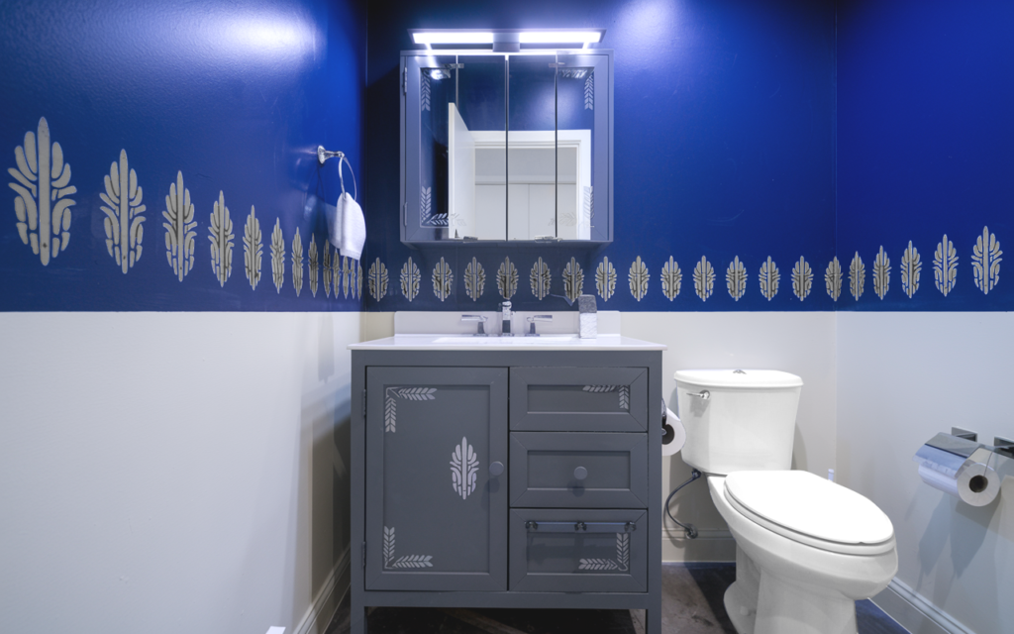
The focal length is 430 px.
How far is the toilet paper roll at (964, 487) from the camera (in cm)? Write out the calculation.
Edge pixels: (920, 464), (993, 499)
Real size ≈ 21.0 cm
Apparent size = √((993 - 920)² + (499 - 464)²) = 81 px
Depth = focal length · real size / apparent size = 430 · 21.0 / 81 = 111.5 cm
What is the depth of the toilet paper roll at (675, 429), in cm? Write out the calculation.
Edge pixels: (663, 402), (663, 456)
Real size ≈ 17.5 cm
Apparent size = 456 - 402 = 54 px
Depth = focal length · real size / apparent size = 430 · 17.5 / 54 = 139.4 cm
